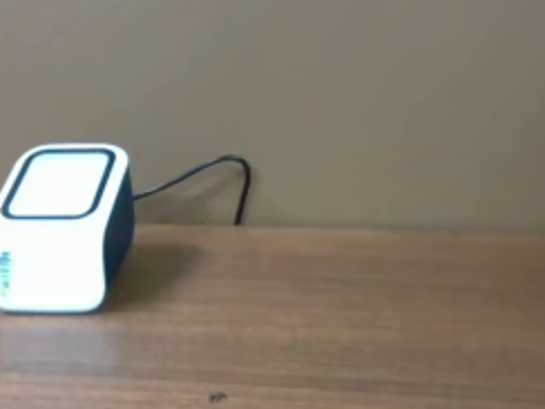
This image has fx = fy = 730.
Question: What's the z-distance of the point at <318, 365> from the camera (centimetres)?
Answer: 44.0 cm.

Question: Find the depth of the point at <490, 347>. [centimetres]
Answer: 44.7 cm.

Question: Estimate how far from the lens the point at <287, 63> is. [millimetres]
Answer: 590 mm.

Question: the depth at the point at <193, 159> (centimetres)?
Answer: 63.7 cm.

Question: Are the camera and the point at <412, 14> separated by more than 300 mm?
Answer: Yep.

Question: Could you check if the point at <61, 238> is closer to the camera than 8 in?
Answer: Nope.

